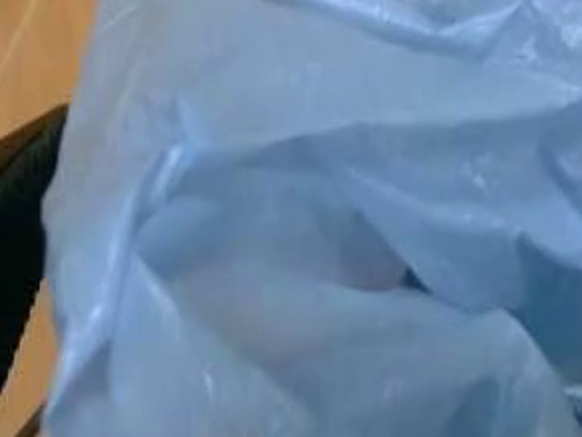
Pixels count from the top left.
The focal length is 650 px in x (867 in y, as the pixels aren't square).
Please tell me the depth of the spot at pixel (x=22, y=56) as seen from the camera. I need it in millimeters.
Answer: Its depth is about 392 millimeters.
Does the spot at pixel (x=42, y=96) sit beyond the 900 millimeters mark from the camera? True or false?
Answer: False
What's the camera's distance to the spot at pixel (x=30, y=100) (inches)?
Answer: Around 15.2 inches.
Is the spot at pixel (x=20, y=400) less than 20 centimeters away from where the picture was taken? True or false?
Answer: False
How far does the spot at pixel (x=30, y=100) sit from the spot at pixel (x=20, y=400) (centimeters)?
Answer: I get 13.1 centimeters.
